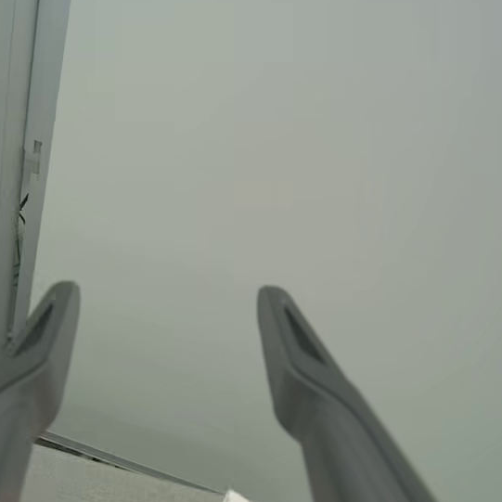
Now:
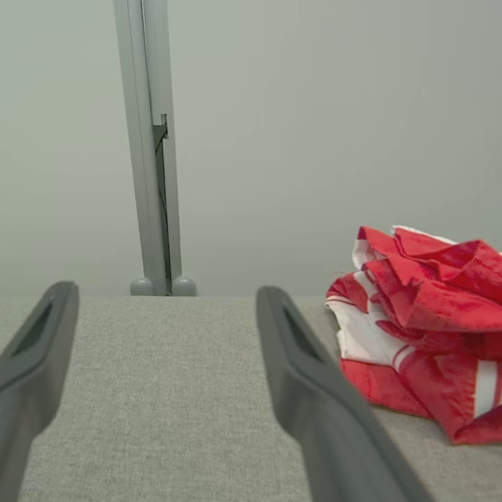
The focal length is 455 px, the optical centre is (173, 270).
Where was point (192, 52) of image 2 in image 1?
[87, 75]
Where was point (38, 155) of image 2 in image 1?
out of view
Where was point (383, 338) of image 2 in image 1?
out of view
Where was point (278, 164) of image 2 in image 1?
[167, 247]
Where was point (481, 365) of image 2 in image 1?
out of view
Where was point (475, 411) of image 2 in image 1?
out of view
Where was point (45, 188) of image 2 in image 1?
out of view
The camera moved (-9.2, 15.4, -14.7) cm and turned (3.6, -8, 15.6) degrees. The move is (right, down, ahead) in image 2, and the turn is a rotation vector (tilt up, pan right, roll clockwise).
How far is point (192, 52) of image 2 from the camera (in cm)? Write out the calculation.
Match in image 1: (87, 75)
Lens distortion: small
With the camera's turn undone = (87, 75) rotated by (-3.6, 8, -15.6) degrees = (109, 132)
Disparity in x = 109 − 192 = -83 px
Pixels from centre = 109 − 173 = -64 px
Depth = (focal length × move right − pixels from centre × move ahead) ÷ disparity = (455 × (-9.2) − (-64) × (-14.7)) ÷ (-83) = (-4186 − 940.8) ÷ (-83) = -5126.8 ÷ (-83) = 61.8 cm
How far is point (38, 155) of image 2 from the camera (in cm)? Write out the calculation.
Match in image 1: out of view, so can't triangulate
Estimated depth ≈ 70.5 cm
